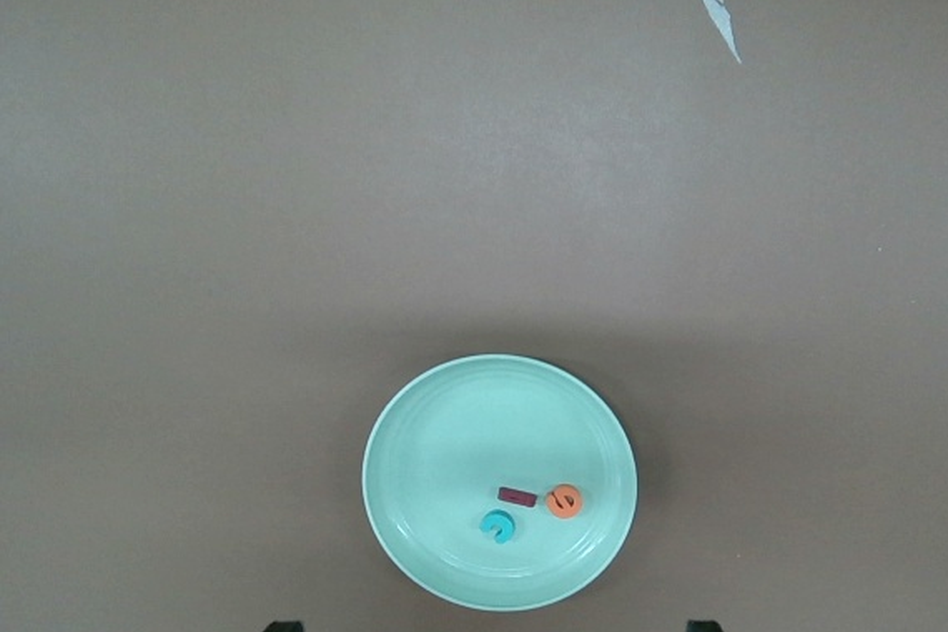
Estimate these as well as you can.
Q: Not the length, the width: how wide is the green plate, in inches?
A: 7.8
